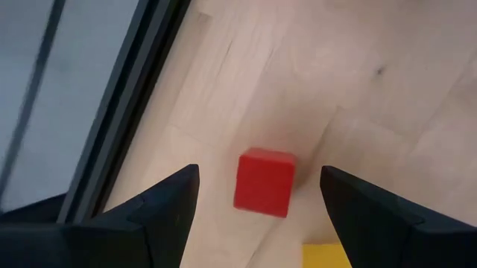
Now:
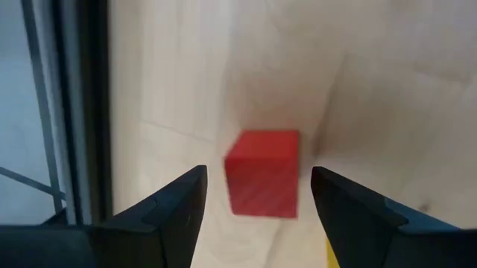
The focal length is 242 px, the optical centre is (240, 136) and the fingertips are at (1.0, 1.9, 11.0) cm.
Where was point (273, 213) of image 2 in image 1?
[269, 211]
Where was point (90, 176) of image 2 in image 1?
[105, 164]
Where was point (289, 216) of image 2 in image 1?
[281, 215]
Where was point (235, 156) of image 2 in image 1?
[245, 162]
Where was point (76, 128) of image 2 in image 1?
[115, 119]
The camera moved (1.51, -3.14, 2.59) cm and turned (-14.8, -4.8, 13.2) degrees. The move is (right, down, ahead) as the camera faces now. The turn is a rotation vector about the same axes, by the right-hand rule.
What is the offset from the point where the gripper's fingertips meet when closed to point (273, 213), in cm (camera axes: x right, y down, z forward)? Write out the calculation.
Match in image 1: (269, 211)
Lens distortion: small
Without the rotation = (269, 211) rotated by (14.8, 4.8, -13.2) degrees = (297, 137)
Disparity in y = 137 − 213 = -76 px
Pixels from centre = 137 − 136 = 1 px
Depth = (focal length × move down − pixels from centre × move ahead) / disparity = (242 × (-3.14) − 1 × 2.59) / (-76) = (-759.88 − 2.59) / (-76) = -762.47 / (-76) = 10.0 cm
Right of the camera = (x − centre x) × depth / focal length = (273 − 240) × 10.0 / 242 = 1.4 cm
Down from the camera = (y − centre y) × depth / focal length = (213 − 136) × 10.0 / 242 = 3.2 cm
Offset = (right, down, depth) − fingertips = (1.4, 3.2, 10.0) − (1.0, 1.9, 11.0) = (0.4, 1.3, -1.0) cm
Would the fingertips close on that exact spot? yes
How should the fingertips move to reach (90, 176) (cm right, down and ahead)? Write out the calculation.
Match in image 1: (105, 164)
Lens distortion: small
Without the rotation = (105, 164) rotated by (14.8, 4.8, -13.2) degrees = (134, 128)
Disparity in y = 128 − 176 = -48 px
Pixels from centre = 128 − 136 = -8 px
Depth = (focal length × move down − pixels from centre × move ahead) / disparity = (242 × (-3.14) − (-8) × 2.59) / (-48) = (-759.88 − (-20.72)) / (-48) = -739.16 / (-48) = 15.4 cm
Right of the camera = (x − centre x) × depth / focal length = (90 − 240) × 15.4 / 242 = -9.5 cm
Down from the camera = (y − centre y) × depth / focal length = (176 − 136) × 15.4 / 242 = 2.5 cm
Offset = (right, down, depth) − fingertips = (-9.5, 2.5, 15.4) − (1.0, 1.9, 11.0) = (-10.5, 0.6, 4.4) cm
Would the fingertips close on that exact spot? no
